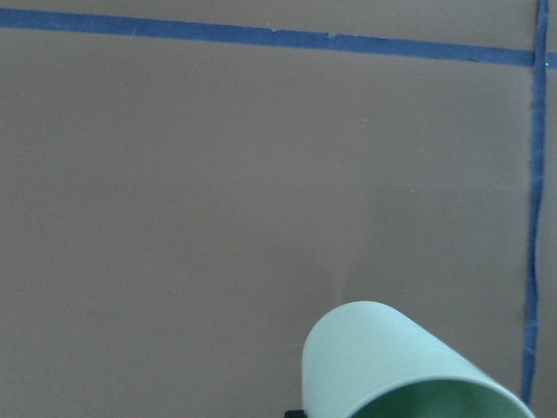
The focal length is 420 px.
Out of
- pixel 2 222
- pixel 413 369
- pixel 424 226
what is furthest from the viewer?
pixel 424 226

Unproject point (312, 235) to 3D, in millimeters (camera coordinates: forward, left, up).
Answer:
(238, -19, -15)

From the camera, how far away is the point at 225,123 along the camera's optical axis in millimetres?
232

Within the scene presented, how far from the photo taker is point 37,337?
0.220m

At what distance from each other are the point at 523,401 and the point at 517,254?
9.1cm

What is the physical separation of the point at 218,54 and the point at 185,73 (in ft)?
0.069

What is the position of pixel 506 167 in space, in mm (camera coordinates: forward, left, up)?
(254, -139, 25)

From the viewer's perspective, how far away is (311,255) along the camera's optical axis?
23.8 cm

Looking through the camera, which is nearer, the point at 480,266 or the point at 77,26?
the point at 77,26

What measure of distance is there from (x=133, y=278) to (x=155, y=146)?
72 mm

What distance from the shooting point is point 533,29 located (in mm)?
256

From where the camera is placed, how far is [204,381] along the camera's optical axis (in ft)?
0.759

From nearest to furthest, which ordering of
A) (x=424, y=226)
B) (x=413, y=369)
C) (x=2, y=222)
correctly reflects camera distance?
1. (x=413, y=369)
2. (x=2, y=222)
3. (x=424, y=226)

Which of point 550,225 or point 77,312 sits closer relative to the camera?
point 77,312

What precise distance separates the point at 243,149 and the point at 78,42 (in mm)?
103

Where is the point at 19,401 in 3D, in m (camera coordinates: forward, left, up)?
(0.219, 0.137, -0.102)

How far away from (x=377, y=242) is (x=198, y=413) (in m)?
0.139

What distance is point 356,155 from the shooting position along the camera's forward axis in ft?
0.790

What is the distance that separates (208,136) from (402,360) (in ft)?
0.493

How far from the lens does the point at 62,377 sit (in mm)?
222

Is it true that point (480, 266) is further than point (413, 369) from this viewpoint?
Yes

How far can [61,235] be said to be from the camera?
22.1cm

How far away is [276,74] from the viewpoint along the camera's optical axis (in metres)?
0.235
